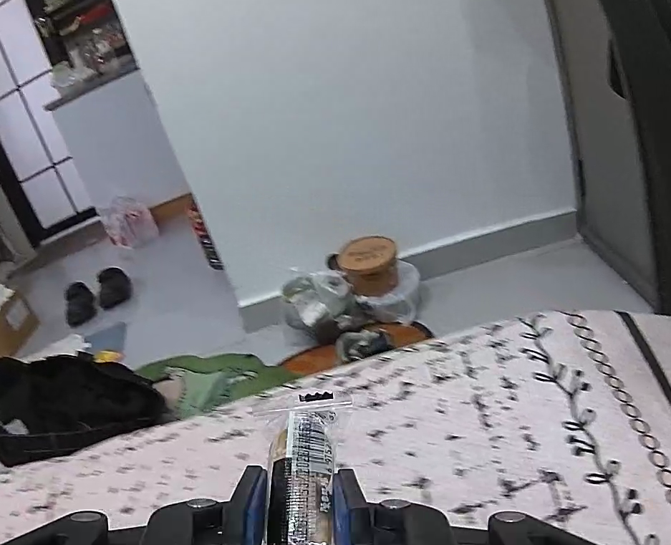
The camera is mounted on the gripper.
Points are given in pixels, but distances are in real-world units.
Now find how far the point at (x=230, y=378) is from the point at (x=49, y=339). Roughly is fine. 93 cm.
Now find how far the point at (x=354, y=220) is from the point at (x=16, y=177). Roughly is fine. 243 cm.
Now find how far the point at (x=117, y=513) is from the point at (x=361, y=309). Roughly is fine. 91 cm.
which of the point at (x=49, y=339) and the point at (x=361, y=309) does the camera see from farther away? The point at (x=49, y=339).
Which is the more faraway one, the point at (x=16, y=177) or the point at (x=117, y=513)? The point at (x=16, y=177).
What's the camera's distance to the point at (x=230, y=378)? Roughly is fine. 119 cm.
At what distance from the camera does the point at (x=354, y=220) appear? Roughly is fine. 128 cm.
